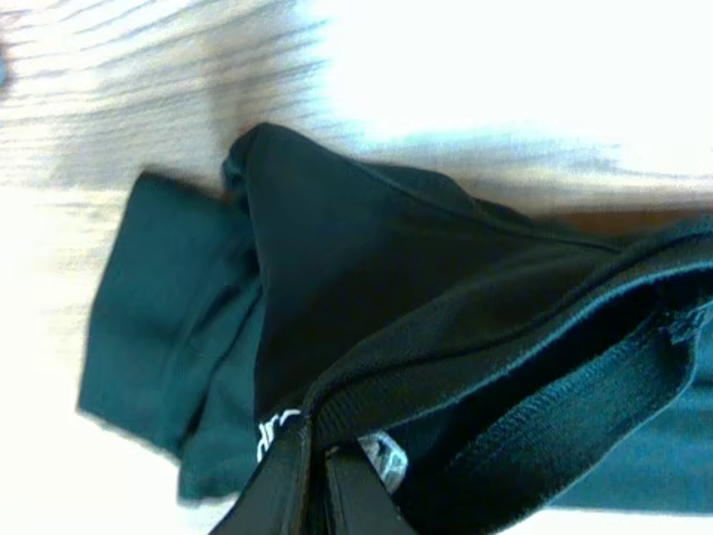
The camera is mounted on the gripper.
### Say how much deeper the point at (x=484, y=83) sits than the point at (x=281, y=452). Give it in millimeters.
approximately 168 mm

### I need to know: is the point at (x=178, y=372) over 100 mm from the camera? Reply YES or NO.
YES

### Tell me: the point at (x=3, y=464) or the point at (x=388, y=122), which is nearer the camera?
the point at (x=388, y=122)

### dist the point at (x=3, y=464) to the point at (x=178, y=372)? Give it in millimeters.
approximately 180 mm

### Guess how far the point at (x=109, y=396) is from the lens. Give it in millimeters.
approximately 305 mm

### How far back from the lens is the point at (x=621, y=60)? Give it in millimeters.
approximately 242 mm

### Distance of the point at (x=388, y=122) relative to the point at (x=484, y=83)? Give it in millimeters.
approximately 50 mm

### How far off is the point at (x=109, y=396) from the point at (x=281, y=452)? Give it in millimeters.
approximately 281 mm

